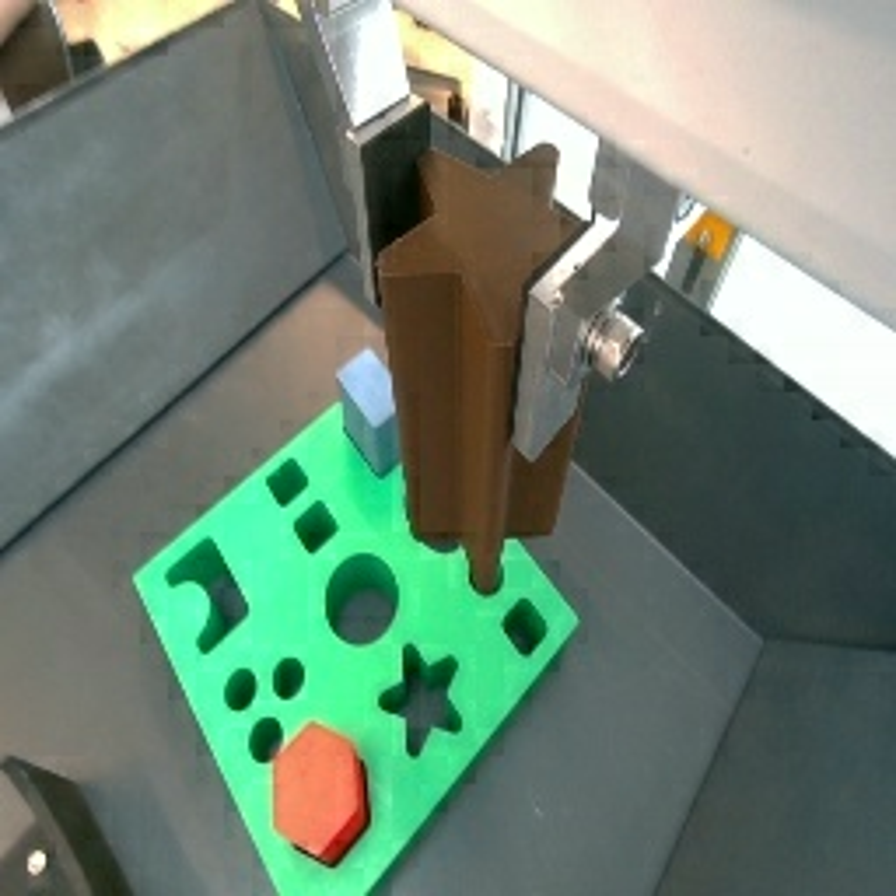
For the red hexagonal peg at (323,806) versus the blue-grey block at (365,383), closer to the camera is the red hexagonal peg.
